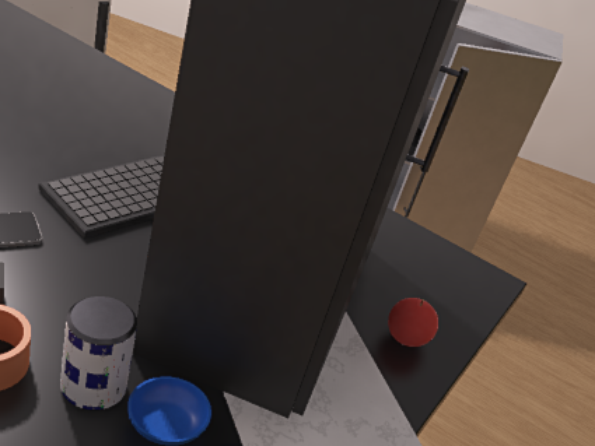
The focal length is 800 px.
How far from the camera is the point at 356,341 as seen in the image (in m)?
1.070

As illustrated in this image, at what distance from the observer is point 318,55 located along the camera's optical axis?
27.52 inches

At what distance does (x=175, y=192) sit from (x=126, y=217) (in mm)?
353

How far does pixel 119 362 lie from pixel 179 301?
98mm

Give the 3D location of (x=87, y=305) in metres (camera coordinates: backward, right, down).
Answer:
(-0.843, -0.224, 0.088)

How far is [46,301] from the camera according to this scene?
98.8 cm

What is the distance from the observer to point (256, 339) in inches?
34.73

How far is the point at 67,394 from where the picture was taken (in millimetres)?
861

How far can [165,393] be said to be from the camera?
90.2 centimetres

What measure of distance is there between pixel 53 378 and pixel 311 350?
0.295 meters

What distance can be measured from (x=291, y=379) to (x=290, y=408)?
0.150ft

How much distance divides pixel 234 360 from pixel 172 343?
0.077m

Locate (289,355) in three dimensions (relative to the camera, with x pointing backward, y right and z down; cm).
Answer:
(-88.1, -0.9, 14.7)

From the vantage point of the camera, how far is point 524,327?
2.776 m

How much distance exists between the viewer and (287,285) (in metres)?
0.833

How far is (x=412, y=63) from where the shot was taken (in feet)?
2.229

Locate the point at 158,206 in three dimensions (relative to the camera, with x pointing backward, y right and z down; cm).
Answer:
(-83.0, -14.5, -1.7)
